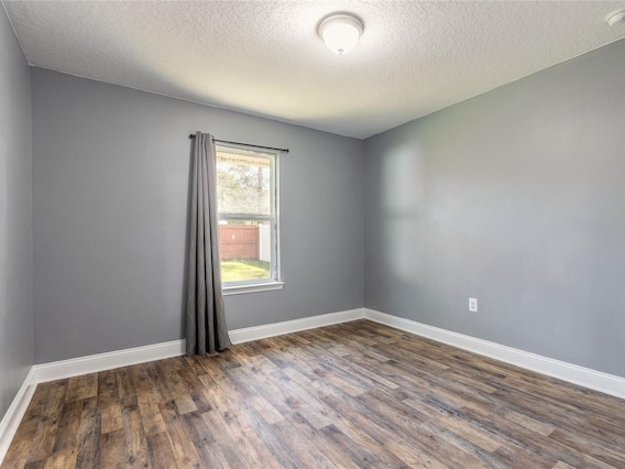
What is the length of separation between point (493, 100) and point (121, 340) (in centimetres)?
398

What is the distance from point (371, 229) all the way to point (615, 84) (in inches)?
107

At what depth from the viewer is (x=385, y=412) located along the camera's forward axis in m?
2.06

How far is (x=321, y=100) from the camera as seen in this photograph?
321 cm

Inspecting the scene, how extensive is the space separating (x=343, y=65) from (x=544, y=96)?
1.65 meters

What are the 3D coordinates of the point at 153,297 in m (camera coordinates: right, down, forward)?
(-1.46, 0.58, 3.04)

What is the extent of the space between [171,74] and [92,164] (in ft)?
3.31

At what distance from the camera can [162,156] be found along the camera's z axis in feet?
10.2

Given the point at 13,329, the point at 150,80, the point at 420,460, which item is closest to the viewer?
the point at 420,460

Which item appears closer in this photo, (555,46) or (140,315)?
(555,46)

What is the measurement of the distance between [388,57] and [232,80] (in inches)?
51.8

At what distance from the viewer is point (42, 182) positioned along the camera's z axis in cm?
262

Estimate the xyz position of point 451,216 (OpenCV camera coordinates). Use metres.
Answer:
(1.46, -0.19, 3.31)

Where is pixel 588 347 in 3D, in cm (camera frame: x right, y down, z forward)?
(205, 84, 231)

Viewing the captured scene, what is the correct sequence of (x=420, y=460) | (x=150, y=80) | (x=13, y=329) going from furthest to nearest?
(x=150, y=80) → (x=13, y=329) → (x=420, y=460)

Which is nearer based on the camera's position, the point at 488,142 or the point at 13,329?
the point at 13,329

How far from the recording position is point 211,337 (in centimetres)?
315

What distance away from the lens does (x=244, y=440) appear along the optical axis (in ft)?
5.94

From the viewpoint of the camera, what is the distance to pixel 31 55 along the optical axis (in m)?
2.46

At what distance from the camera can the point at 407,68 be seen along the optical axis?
256cm

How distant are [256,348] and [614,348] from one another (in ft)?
9.62

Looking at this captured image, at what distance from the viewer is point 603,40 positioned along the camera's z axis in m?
2.15

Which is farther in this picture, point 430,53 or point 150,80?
point 150,80
